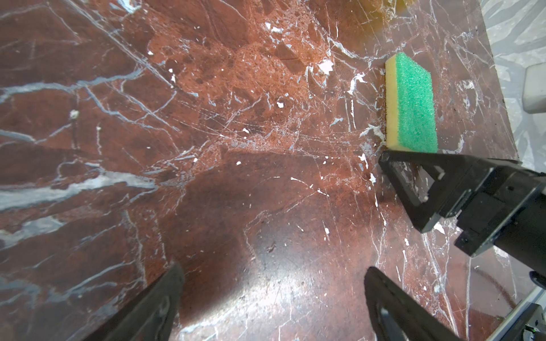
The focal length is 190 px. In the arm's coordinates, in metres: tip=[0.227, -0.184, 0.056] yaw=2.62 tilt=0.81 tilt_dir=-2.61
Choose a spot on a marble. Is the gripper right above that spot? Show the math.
Marble: pixel (190, 145)
Spot straight below the gripper: (241, 258)
Gap right in the picture ~ -0.039 m
Gap up in the picture ~ 0.073 m
Picture right, in the arm's axes = (cos(yaw), sin(yaw)) = (cos(2.62), sin(2.62)) = (-0.867, 0.498)
Picture up, in the arm's axes = (-sin(yaw), cos(yaw)) = (-0.498, -0.867)
Move = gap right * picture right + gap up * picture up = -0.039 * (-0.867, 0.498) + 0.073 * (-0.498, -0.867) = (-0.003, -0.083) m
Goal = tip + move = (0.227, -0.184) + (-0.003, -0.083) = (0.224, -0.267) m
Length of the move = sqrt((-0.003)**2 + (-0.083)**2) = 0.083 m
Lined up (within 0.02 m)? 0.083 >= 0.02, so no
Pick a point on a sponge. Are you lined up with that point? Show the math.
Sponge: pixel (410, 102)
Spot straight below the gripper: (241, 258)
Gap right in the picture ~ 0.203 m
Gap up in the picture ~ 0.152 m
Picture right, in the arm's axes = (cos(yaw), sin(yaw)) = (cos(2.62), sin(2.62)) = (-0.867, 0.498)
Picture up, in the arm's axes = (-sin(yaw), cos(yaw)) = (-0.498, -0.867)
Move = gap right * picture right + gap up * picture up = 0.203 * (-0.867, 0.498) + 0.152 * (-0.498, -0.867) = (-0.252, -0.031) m
Goal = tip + move = (0.227, -0.184) + (-0.252, -0.031) = (-0.025, -0.215) m
Length of the move = sqrt((-0.252)**2 + (-0.031)**2) = 0.254 m
Lined up (within 0.02 m)? 0.254 >= 0.02, so no
